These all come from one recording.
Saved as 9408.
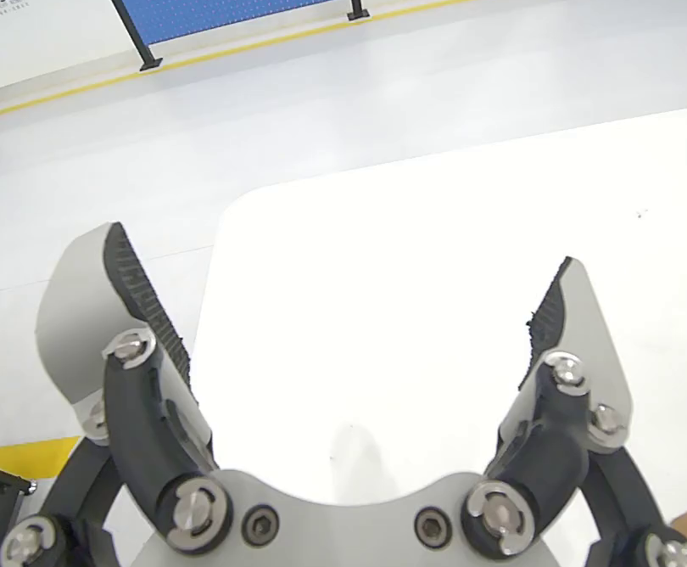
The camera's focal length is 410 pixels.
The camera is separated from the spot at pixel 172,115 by 207.9 centimeters.
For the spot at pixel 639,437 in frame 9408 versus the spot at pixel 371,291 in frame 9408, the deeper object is the spot at pixel 371,291 in frame 9408.
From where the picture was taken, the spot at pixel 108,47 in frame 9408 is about 245.4 centimeters away.
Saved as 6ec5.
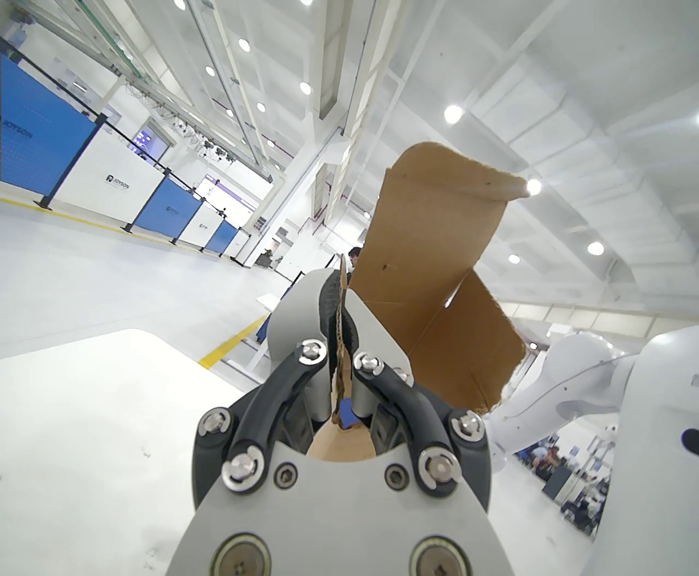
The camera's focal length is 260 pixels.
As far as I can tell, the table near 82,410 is 33.4 centimeters from the camera.
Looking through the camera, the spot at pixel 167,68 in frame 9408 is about 249.5 centimeters away.
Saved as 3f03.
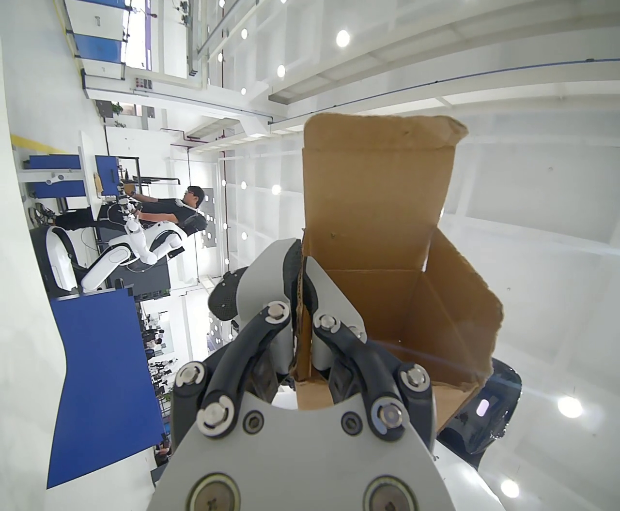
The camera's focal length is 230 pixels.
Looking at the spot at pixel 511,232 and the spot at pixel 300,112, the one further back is the spot at pixel 300,112.
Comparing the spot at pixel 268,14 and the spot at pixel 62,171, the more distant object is the spot at pixel 268,14.
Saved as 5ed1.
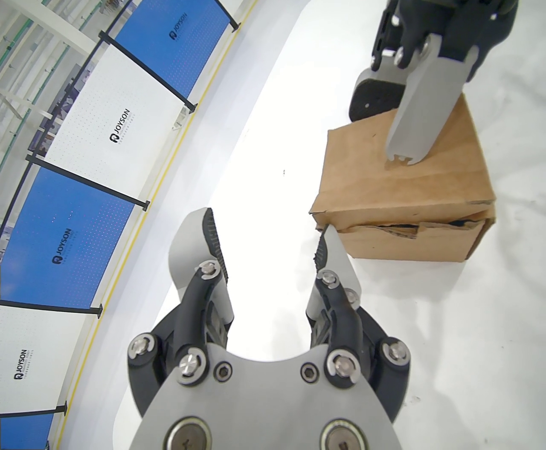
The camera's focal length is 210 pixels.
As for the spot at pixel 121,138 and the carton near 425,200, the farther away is the spot at pixel 121,138.
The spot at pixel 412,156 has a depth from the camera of 10.3 centimeters.
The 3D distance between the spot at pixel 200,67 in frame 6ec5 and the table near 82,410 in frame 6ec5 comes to 691.6 centimeters.
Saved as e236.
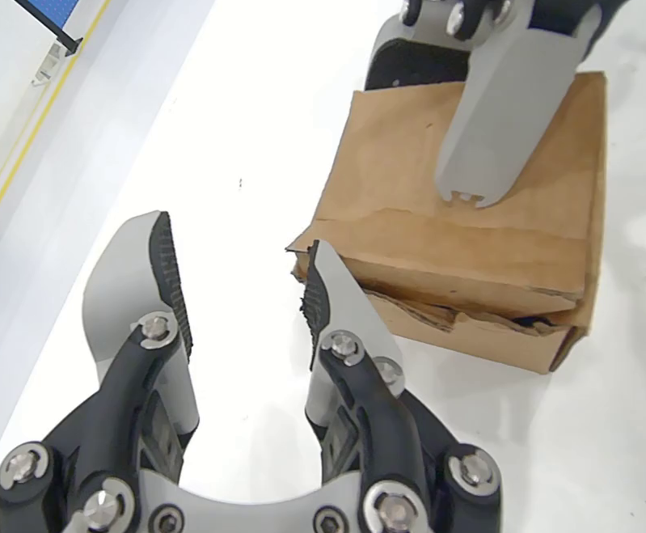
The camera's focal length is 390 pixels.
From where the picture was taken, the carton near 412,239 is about 12.6 centimeters away.
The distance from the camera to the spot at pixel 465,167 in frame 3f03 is 431.7 centimeters.
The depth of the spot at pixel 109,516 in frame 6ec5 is 24.7 centimeters.
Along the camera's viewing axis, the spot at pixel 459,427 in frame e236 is 17.8 centimeters out.
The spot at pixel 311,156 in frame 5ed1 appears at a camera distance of 26.3 centimeters.
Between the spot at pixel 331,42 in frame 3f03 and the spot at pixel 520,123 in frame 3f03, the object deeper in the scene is the spot at pixel 331,42 in frame 3f03.
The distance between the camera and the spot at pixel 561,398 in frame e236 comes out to 16.9 centimeters.
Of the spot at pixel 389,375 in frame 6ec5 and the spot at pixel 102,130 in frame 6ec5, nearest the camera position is the spot at pixel 389,375 in frame 6ec5.
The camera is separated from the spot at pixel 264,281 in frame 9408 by 36.6 centimeters.
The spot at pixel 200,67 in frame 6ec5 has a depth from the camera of 485.7 centimeters.
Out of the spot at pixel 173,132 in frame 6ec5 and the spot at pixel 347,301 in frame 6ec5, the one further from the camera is the spot at pixel 173,132 in frame 6ec5.
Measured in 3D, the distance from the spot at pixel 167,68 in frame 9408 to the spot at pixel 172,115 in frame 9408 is 69.2 centimeters.
